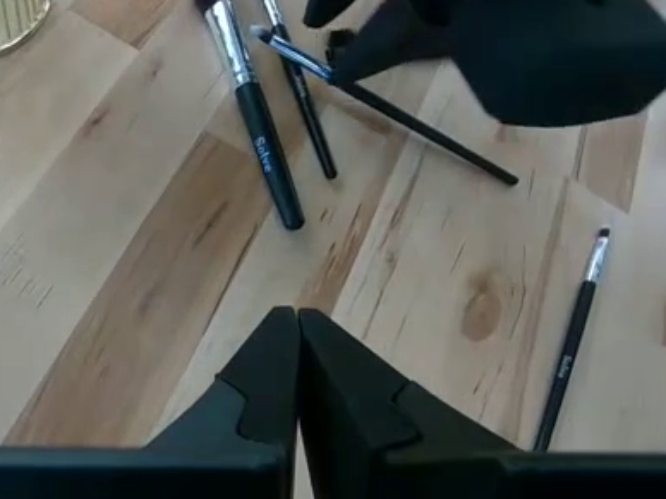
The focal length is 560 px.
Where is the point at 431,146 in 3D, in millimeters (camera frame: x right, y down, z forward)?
(49, -52, 291)

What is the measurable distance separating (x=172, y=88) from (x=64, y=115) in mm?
50

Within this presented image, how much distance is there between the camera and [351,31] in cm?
29.0

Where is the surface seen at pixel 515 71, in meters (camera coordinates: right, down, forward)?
(0.049, -0.048, 0.158)

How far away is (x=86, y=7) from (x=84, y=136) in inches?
2.65

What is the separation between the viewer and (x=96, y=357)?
197mm

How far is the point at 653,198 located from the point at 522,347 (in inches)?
5.36

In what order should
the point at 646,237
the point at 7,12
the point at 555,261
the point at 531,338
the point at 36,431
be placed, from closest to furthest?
the point at 36,431 < the point at 7,12 < the point at 531,338 < the point at 555,261 < the point at 646,237

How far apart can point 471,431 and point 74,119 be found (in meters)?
0.213

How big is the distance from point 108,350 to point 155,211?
60mm

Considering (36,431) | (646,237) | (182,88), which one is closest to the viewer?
(36,431)

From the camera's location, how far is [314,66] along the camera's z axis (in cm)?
26.7

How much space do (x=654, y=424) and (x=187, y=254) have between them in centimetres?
23.4

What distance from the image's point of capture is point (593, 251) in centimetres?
30.9

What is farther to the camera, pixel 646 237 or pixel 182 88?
pixel 646 237

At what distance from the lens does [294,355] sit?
0.083m

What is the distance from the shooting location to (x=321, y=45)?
0.936 feet

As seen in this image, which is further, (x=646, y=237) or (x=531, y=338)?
(x=646, y=237)

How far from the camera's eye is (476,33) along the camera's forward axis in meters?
0.166

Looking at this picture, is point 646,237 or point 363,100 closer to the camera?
point 363,100

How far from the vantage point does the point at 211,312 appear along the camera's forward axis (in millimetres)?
219

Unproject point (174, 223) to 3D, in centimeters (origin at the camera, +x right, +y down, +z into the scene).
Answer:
(-6.6, -1.1, 22.5)

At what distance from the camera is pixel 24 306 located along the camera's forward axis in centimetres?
19.2
